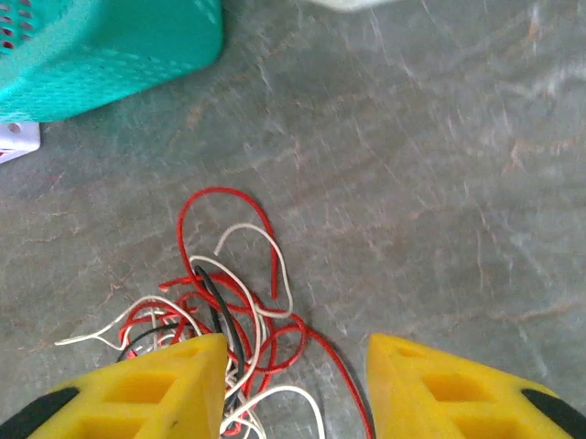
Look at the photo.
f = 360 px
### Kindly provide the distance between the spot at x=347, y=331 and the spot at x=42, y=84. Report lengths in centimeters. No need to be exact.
Straight line: 22 centimeters.

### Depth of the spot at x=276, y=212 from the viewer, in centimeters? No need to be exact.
21 centimeters, roughly.

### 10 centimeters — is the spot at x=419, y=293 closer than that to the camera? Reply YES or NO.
NO

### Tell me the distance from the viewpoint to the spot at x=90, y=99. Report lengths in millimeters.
Close to 254 millimeters.

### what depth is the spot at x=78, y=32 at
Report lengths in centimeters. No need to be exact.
The depth is 13 centimeters.

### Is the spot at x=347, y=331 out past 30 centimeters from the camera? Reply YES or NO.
NO

